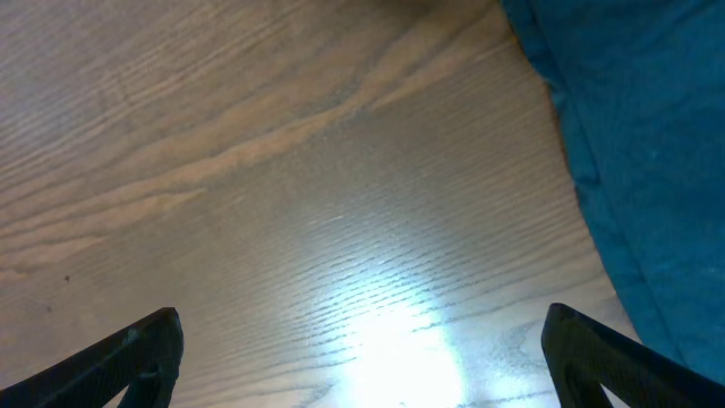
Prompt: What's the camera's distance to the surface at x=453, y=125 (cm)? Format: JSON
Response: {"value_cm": 24.6}

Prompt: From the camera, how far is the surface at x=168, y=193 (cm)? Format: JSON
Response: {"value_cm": 28.8}

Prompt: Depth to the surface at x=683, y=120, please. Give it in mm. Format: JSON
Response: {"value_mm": 213}

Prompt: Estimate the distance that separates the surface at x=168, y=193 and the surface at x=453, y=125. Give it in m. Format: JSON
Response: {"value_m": 0.222}

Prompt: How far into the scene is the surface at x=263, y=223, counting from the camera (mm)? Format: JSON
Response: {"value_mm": 279}

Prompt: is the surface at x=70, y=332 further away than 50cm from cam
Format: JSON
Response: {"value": false}

